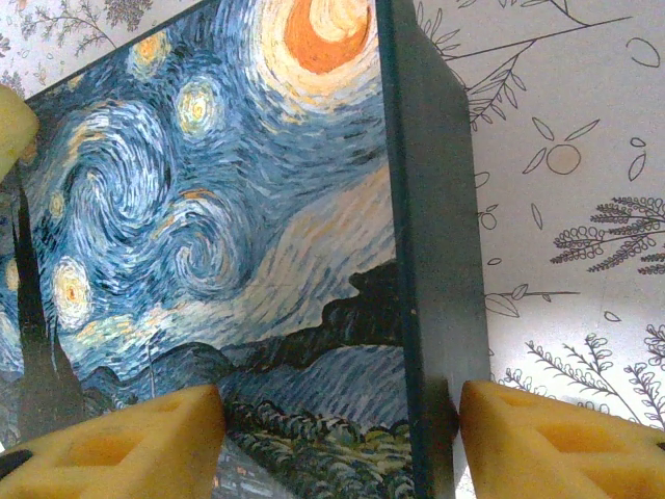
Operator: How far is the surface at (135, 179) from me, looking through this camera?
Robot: 108 millimeters
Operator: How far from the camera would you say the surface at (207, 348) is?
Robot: 98 millimeters
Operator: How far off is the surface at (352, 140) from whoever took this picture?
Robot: 77 millimeters
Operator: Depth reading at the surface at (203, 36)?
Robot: 93 millimeters
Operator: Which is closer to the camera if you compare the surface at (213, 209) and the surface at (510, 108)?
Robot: the surface at (213, 209)
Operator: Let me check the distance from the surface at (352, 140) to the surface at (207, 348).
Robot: 60 millimeters
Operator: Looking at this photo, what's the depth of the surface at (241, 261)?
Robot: 92 millimeters
